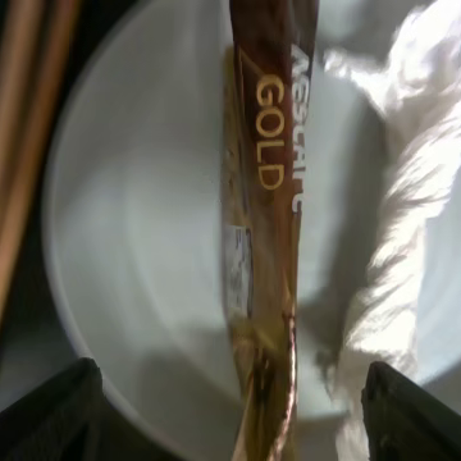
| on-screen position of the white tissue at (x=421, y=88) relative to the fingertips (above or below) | above |
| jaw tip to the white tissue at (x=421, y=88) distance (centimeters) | 12 |
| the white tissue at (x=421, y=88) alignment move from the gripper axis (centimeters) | right by 7 / up by 6 |
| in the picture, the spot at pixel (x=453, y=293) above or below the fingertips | above |
